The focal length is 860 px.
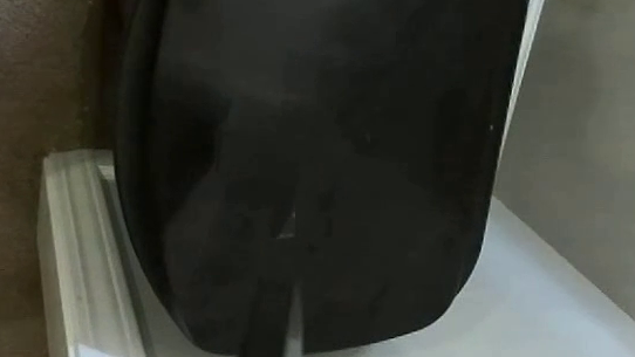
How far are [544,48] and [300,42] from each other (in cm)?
69.2

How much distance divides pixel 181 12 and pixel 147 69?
0.148 ft

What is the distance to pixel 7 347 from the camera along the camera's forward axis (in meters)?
1.292

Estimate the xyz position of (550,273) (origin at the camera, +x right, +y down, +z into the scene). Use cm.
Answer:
(30.2, 12.3, 109.3)

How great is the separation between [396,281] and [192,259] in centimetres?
17.6

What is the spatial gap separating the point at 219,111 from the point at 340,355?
12.88 inches

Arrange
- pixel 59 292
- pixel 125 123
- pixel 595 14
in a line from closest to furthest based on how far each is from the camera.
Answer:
pixel 125 123
pixel 59 292
pixel 595 14

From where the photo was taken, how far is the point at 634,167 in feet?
3.383

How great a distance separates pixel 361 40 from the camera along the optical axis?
0.624 meters

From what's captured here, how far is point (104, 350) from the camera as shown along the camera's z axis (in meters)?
0.779

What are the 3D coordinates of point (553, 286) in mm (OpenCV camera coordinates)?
(298, 136, 1059)

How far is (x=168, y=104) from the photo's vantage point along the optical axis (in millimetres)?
601

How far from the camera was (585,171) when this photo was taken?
111.4cm

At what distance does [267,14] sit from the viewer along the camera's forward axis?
599mm

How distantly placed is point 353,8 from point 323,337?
11.07 inches

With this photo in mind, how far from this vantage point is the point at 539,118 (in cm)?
121.3

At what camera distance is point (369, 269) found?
70.7 cm

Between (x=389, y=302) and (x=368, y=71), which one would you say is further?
(x=389, y=302)

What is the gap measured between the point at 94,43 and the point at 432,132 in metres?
0.635

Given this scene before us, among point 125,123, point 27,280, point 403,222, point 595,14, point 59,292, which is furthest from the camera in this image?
point 27,280

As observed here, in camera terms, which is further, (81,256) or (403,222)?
(81,256)

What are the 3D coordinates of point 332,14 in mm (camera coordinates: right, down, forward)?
(11, -115, 611)

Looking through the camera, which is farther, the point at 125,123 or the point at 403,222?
the point at 403,222
